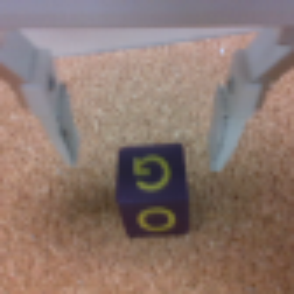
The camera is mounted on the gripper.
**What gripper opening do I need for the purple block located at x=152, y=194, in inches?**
1.3 inches

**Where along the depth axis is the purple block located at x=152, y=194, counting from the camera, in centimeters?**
17.6 centimeters

